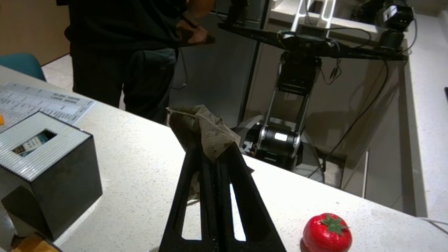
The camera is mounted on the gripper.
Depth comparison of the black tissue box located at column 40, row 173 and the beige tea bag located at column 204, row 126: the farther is the black tissue box.
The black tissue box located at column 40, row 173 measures 19.8 cm across.
